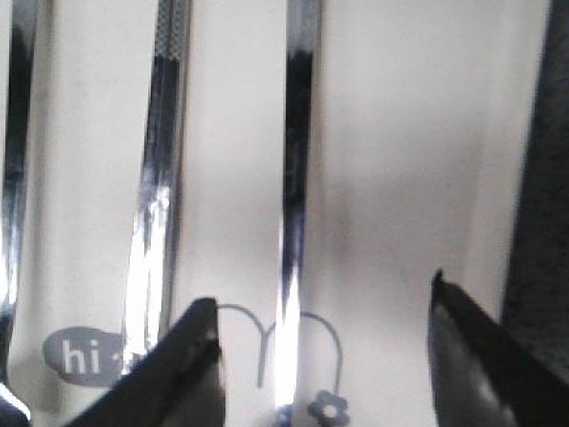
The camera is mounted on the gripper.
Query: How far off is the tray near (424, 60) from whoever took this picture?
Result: Approx. 17.1 cm.
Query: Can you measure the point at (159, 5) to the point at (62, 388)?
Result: Approx. 11.7 cm.
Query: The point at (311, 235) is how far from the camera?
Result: Approx. 18.4 cm.
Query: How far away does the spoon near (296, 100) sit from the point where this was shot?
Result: Approx. 17.7 cm.
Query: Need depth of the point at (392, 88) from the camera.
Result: Approx. 17.4 cm.
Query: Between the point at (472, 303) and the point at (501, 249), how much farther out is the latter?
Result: Approx. 7.2 cm.
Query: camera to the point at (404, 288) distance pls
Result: Approx. 18.2 cm.
